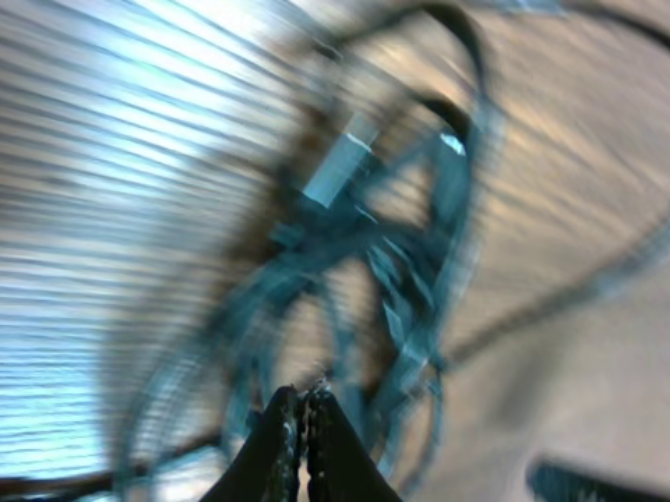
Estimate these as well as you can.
point [563, 416] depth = 30.3 centimeters
camera-to-point [511, 400] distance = 26.0 centimeters
point [73, 466] depth estimate = 12.9 centimeters
